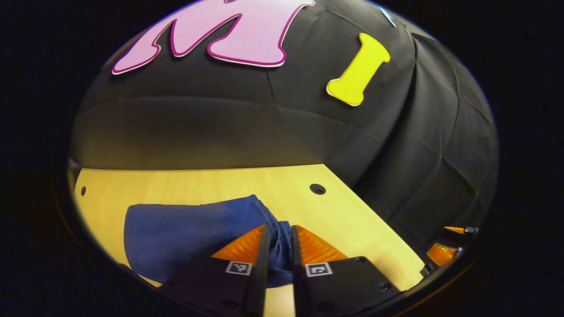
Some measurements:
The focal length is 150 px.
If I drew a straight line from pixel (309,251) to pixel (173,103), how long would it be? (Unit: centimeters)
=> 30.2 cm.
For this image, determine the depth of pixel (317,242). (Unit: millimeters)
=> 85 mm.
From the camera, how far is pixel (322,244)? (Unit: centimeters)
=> 8.2 cm.
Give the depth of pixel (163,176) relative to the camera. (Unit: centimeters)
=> 28.3 cm.
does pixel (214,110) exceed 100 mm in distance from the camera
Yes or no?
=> Yes.
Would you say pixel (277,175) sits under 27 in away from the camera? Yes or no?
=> Yes.
